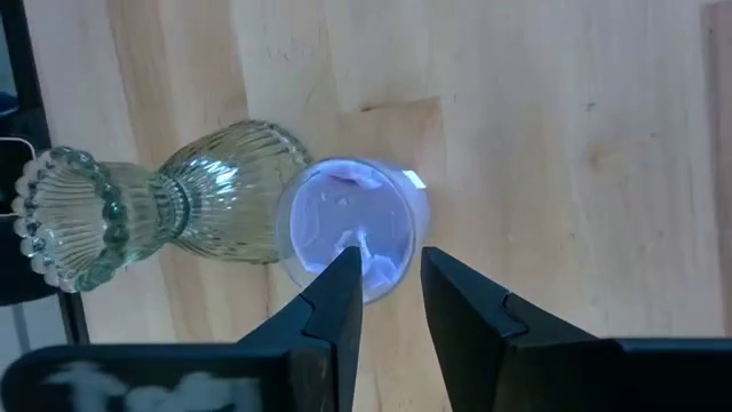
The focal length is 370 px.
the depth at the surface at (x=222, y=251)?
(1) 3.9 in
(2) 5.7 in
2

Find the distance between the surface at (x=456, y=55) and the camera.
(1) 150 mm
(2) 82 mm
1

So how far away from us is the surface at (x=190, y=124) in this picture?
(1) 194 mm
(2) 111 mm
1

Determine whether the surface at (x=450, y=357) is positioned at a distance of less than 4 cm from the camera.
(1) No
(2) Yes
1

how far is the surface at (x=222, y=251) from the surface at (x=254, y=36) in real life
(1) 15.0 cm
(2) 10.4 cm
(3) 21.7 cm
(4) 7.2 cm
2

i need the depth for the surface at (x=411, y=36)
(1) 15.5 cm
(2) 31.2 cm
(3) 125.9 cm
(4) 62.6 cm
1

